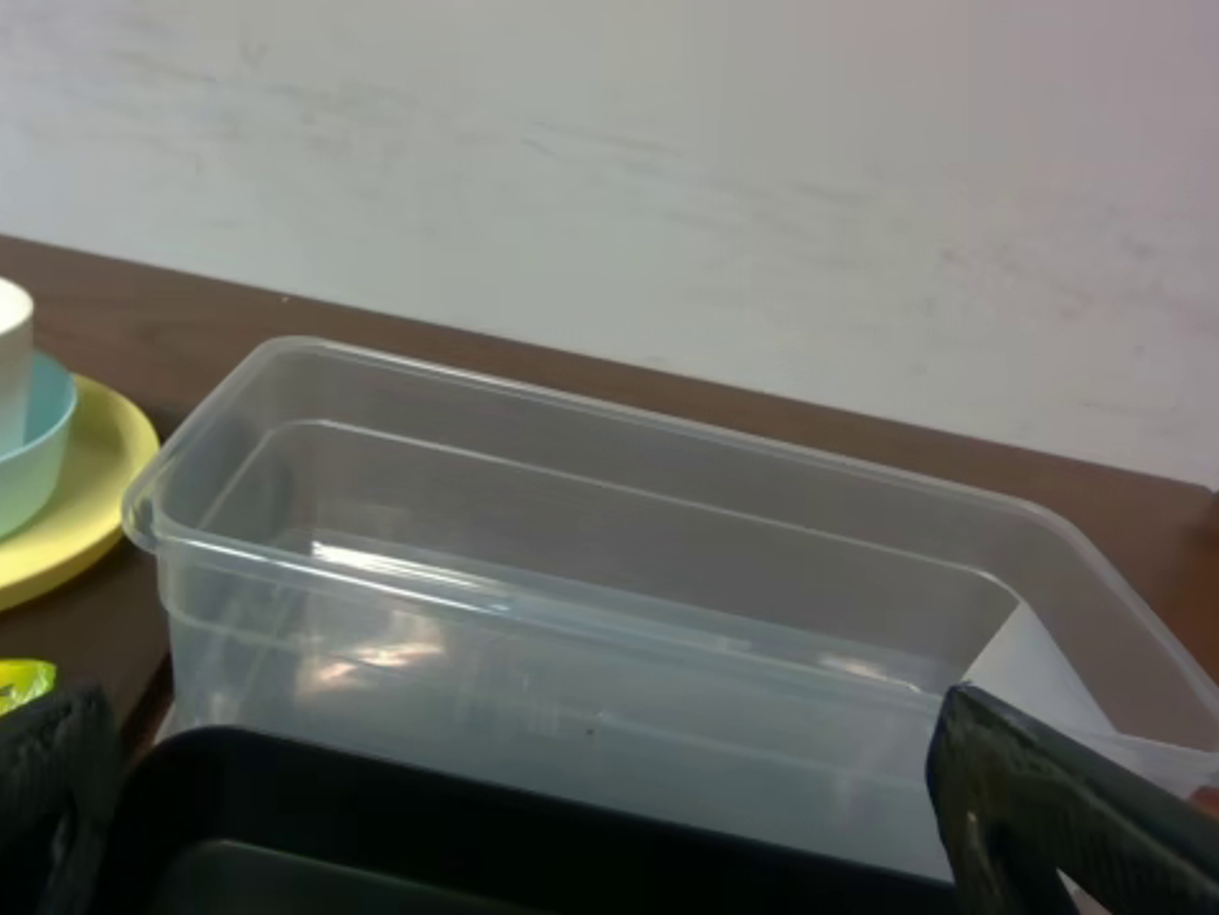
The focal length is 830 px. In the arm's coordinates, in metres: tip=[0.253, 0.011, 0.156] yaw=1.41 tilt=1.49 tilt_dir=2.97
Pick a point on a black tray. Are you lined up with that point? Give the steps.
Black tray: at (468, 814)
Where the gripper would land if it went straight down: below the image
Error right in the image ≈ 0.006 m
Error up in the image ≈ 0.084 m
Image right, in the arm's axes = (cos(yaw), sin(yaw)) = (cos(1.41), sin(1.41)) = (0.160, 0.987)
Image up, in the arm's axes = (-sin(yaw), cos(yaw)) = (-0.987, 0.160)
Move = error right × image right + error up × image up = 0.006 × (0.160, 0.987) + 0.084 × (-0.987, 0.160) = (-0.082, 0.019) m
New position = tip + move = (0.253, 0.011) + (-0.082, 0.019) = (0.171, 0.030) m
Length of the move = √((-0.082)² + 0.019²) = 0.084 m
Lined up (within 0.02 m)? 0.084 ≥ 0.02, so no
